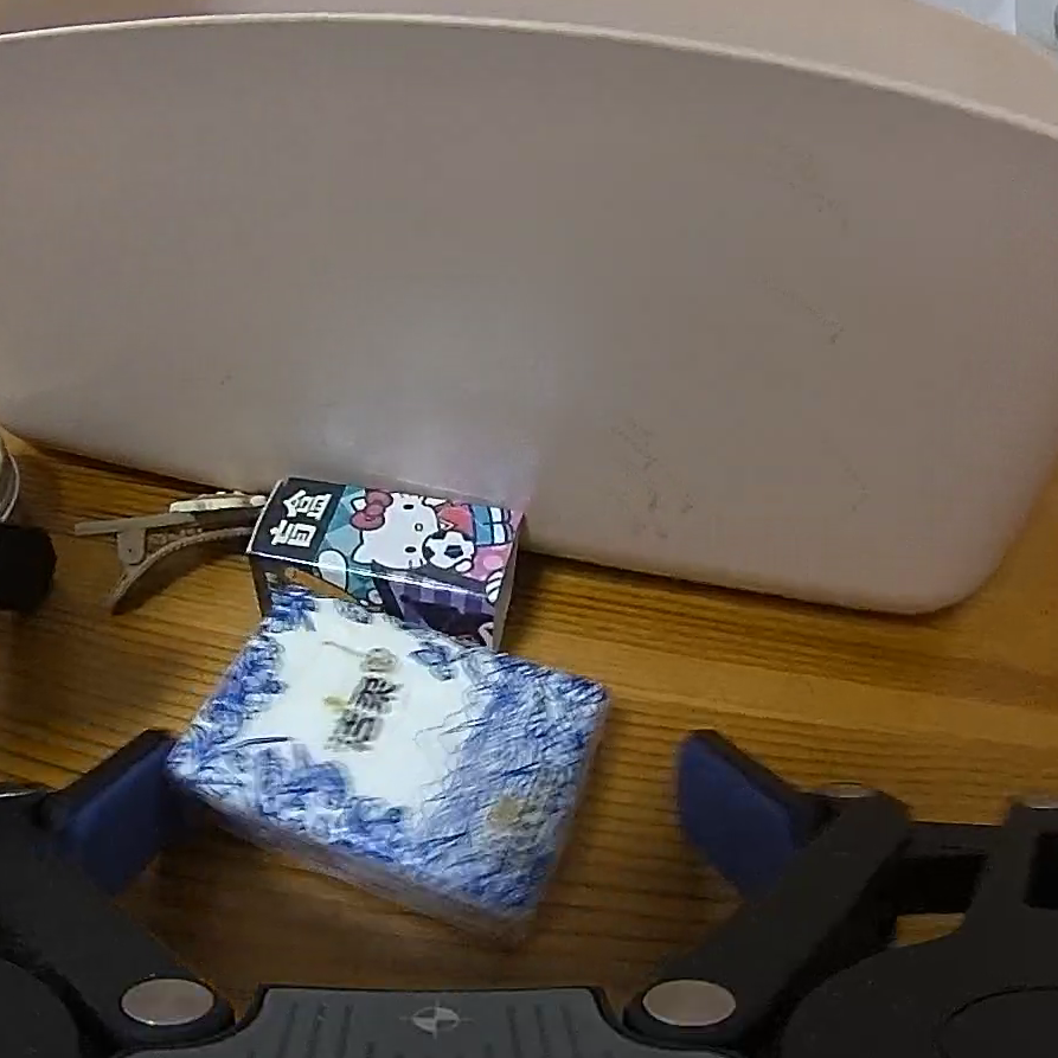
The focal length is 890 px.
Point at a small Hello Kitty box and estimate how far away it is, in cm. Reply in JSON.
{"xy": [390, 556], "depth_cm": 17.0}
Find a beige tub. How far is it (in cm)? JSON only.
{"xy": [512, 276], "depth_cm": 13.9}
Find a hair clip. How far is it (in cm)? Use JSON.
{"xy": [168, 537], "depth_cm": 19.3}
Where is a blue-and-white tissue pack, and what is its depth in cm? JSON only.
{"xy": [393, 774], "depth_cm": 13.8}
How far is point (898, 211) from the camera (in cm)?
11.2
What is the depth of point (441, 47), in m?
0.112
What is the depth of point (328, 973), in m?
0.133
